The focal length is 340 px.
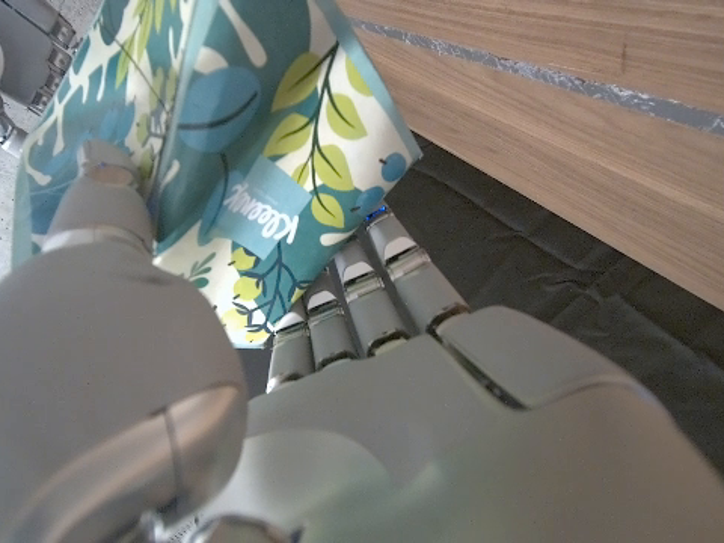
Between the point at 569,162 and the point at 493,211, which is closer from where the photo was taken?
the point at 569,162

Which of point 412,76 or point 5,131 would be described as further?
point 412,76

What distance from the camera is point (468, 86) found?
0.438 metres

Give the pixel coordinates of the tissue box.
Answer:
(245,166)

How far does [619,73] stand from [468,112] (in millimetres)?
236

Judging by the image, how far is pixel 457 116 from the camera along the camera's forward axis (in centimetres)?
52.7

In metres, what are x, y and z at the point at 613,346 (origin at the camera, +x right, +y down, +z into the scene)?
(0.311, 0.087, 0.455)

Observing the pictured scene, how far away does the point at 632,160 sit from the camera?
332 mm

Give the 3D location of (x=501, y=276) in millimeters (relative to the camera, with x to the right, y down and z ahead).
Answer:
(212, 8, 547)

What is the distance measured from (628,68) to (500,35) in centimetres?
11.1

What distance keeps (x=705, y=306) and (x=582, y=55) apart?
328 mm

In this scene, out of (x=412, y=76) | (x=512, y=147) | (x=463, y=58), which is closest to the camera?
(x=463, y=58)

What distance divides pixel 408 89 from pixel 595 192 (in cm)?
32.2

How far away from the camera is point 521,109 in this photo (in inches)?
15.54

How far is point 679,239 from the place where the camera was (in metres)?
0.372

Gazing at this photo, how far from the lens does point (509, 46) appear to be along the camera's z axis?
12.97 inches

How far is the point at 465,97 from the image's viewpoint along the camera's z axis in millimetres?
464

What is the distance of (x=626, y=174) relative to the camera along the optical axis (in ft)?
1.151
